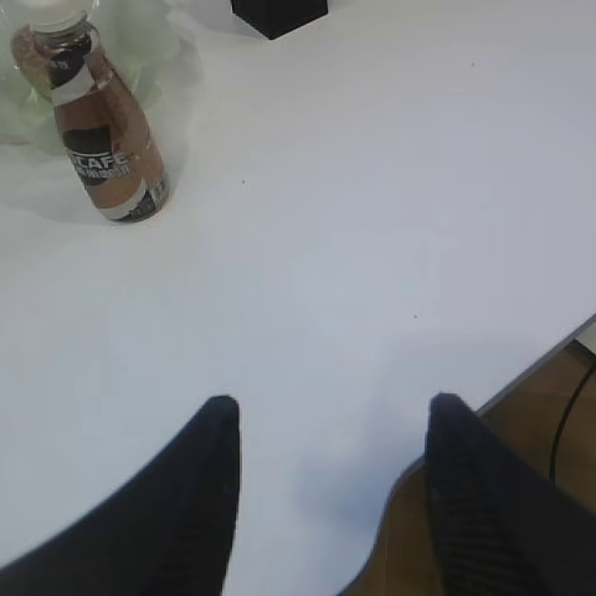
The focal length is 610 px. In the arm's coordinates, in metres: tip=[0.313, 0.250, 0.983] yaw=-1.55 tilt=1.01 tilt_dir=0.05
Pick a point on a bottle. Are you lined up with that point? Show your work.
Bottle: pixel (101, 121)
Where the gripper would land if lowered vertically: below the picture
Error right in the picture ≈ -0.150 m
Error up in the picture ≈ 0.265 m
Picture right, in the arm's axes = (cos(yaw), sin(yaw)) = (cos(-1.55), sin(-1.55)) = (0.021, -1.000)
Picture up, in the arm's axes = (-sin(yaw), cos(yaw)) = (1.000, 0.021)
Move = error right × picture right + error up × picture up = -0.150 × (0.021, -1.000) + 0.265 × (1.000, 0.021) = (0.262, 0.156) m
Goal = tip + move = (0.313, 0.250) + (0.262, 0.156) = (0.575, 0.406) m
Length of the move = √(0.262² + 0.156²) = 0.305 m
Lined up (within 0.02 m)? 0.305 ≥ 0.02, so no
